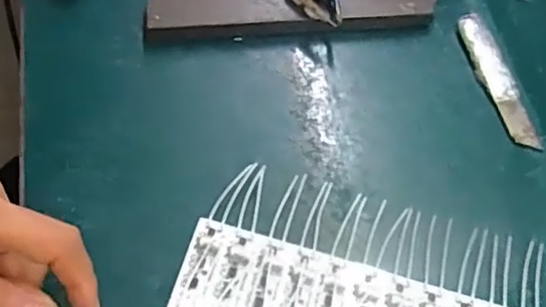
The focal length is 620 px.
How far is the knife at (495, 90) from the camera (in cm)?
42.5
